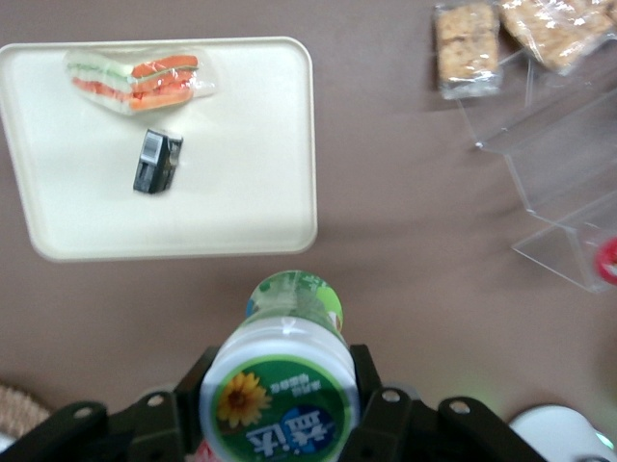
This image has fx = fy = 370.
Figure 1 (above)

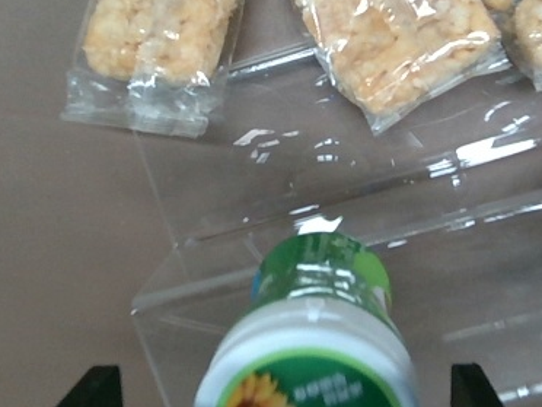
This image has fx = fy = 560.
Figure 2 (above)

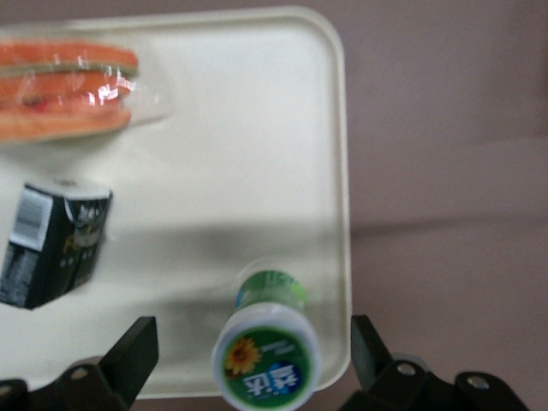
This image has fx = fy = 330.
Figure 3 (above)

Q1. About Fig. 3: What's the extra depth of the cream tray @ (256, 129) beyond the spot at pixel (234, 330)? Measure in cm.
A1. The cream tray @ (256, 129) is farther by 7.0 centimeters.

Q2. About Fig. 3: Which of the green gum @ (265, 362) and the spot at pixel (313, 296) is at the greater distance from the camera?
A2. It's the spot at pixel (313, 296).

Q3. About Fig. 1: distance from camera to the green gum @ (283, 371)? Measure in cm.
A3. Roughly 11.5 centimeters from the viewpoint.

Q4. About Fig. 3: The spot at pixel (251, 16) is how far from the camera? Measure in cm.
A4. That's 21.9 centimeters.

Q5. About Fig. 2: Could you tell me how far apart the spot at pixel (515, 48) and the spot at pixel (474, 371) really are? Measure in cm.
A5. About 15.8 centimeters, straight-line.

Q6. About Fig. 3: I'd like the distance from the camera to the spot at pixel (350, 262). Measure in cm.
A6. Depth: 24.2 centimeters.

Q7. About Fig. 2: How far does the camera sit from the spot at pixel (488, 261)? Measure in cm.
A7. Its depth is about 29.1 centimeters.

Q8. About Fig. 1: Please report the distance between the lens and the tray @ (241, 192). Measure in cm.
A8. 49.1 centimeters from the camera.

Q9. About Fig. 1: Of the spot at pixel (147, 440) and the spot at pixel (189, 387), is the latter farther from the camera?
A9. yes

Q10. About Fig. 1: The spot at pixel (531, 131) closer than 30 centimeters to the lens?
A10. no

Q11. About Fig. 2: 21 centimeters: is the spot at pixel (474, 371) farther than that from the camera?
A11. no

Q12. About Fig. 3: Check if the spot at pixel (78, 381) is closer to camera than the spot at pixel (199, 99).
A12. yes

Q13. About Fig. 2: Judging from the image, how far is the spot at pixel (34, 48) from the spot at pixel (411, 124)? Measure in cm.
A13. Looks like 19.9 centimeters.

